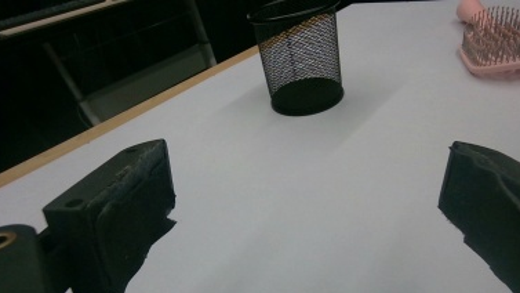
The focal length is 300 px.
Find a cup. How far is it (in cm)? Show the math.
Position in the image: (302, 58)
Edges: (261, 58), (338, 56)
Size in pixels = sqrt((338 - 261)**2 + (58 - 56)**2) = 77 px
Real size ~ 7.8 cm
Depth = focal length * real size / size in pixels = 300 * 7.8 / 77 = 30.4 cm
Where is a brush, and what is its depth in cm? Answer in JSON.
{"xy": [509, 42], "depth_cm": 30.5}
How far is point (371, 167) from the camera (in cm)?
23.4
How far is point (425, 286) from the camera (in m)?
0.153
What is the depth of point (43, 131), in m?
1.372
